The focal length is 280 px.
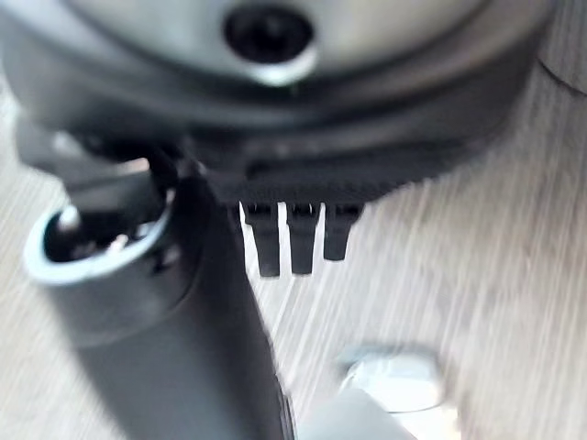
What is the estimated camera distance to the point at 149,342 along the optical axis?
0.212 feet

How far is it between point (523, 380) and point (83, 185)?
2.510 ft

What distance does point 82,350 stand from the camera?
64 millimetres

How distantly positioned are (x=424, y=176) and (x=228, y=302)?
59 millimetres

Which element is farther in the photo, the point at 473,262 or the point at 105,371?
the point at 473,262

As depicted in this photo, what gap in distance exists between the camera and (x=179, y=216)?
2.45 inches

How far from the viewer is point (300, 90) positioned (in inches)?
2.14

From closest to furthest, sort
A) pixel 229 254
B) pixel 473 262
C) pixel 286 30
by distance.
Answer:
1. pixel 286 30
2. pixel 229 254
3. pixel 473 262

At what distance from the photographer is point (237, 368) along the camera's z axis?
0.084 meters

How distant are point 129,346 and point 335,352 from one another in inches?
24.74

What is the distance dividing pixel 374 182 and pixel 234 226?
0.133 feet

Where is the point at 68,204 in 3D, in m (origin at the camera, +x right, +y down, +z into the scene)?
(-0.052, -0.006, 0.064)

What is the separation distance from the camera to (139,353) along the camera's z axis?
66 millimetres

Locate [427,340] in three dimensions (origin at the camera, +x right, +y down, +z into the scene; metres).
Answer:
(0.288, 0.238, 0.592)

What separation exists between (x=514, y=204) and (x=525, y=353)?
0.311 meters

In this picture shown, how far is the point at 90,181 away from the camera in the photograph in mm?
56

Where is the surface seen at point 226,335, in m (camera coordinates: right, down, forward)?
(-0.018, 0.029, 0.075)

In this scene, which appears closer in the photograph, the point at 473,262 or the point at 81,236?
the point at 81,236

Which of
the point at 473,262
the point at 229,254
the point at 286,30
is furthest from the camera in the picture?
the point at 473,262

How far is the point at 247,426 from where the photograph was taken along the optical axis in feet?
0.334

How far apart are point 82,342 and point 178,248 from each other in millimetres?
31

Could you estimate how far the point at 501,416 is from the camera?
546 mm

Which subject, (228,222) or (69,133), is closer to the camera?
(69,133)
